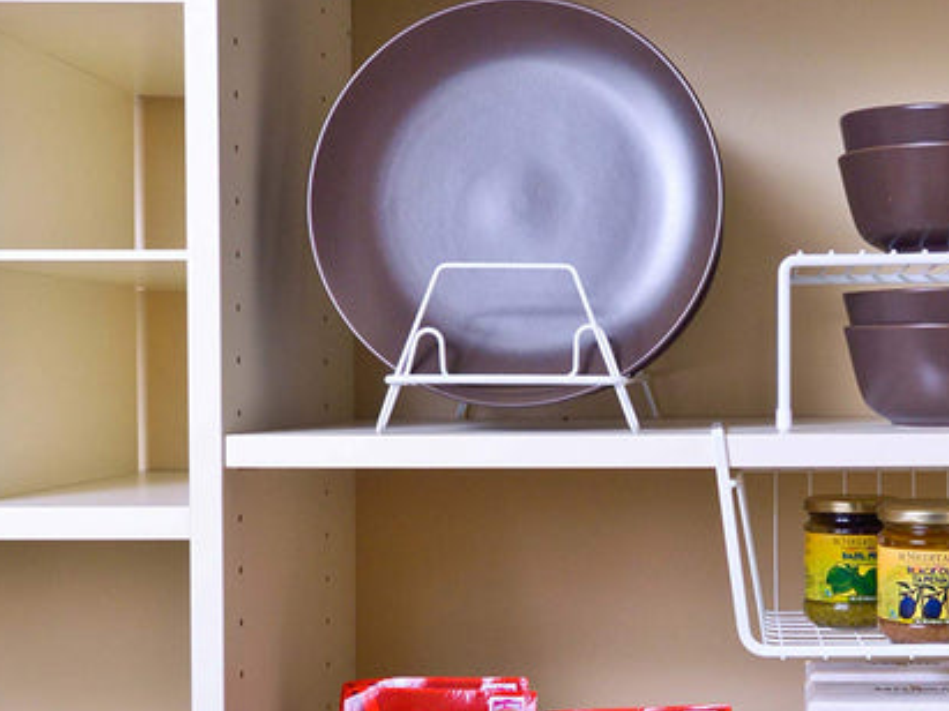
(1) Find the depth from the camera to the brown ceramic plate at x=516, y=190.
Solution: 50.7 in.
